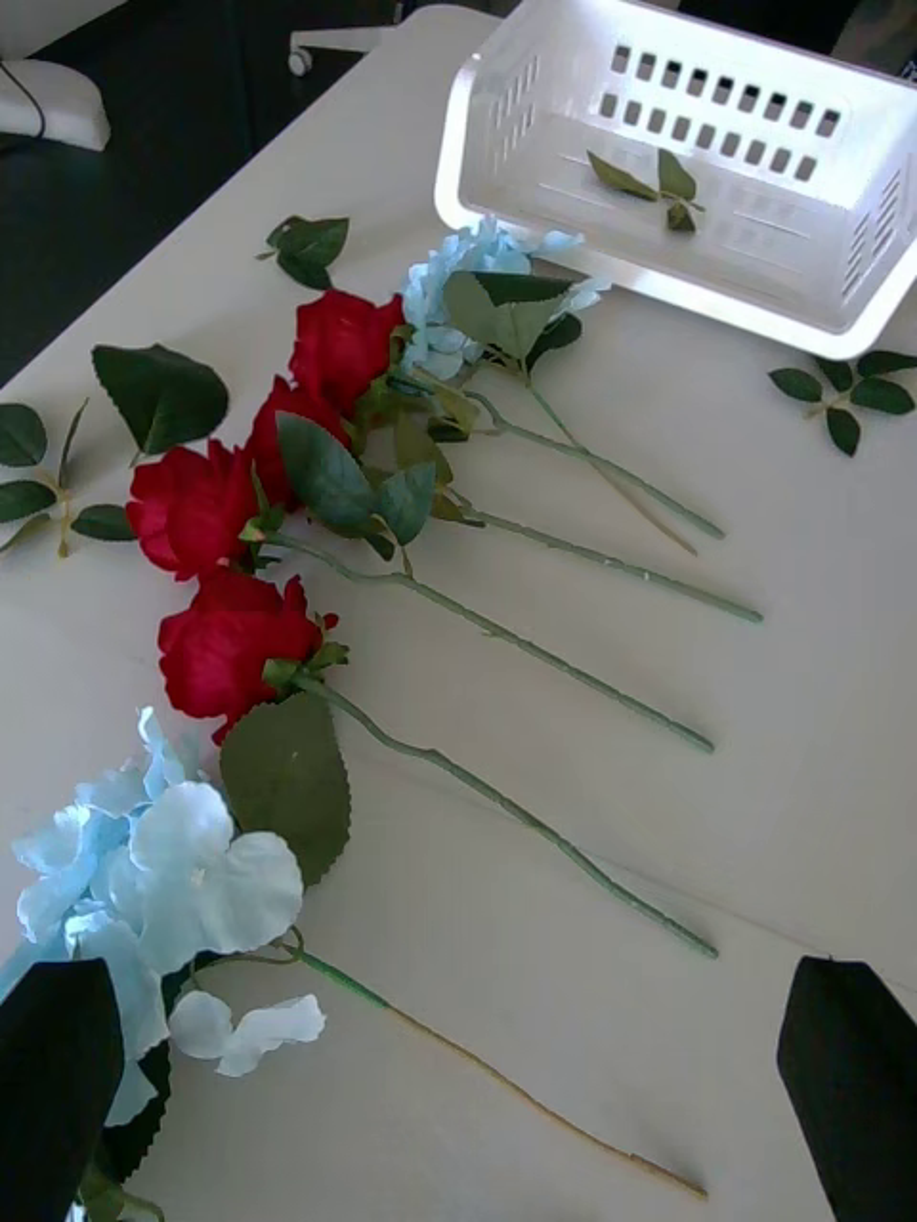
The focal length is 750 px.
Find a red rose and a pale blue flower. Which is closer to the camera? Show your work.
Red rose: at (182, 510), depth ≈ 38.6 cm
Pale blue flower: at (195, 1024), depth ≈ 27.4 cm
Compare the depths: 27.4 < 38.6
Closer: pale blue flower
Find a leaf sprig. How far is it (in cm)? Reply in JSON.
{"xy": [870, 384], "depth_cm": 59.3}
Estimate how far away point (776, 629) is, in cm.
47.3
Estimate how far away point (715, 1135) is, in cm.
32.9
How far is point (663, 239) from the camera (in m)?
0.667
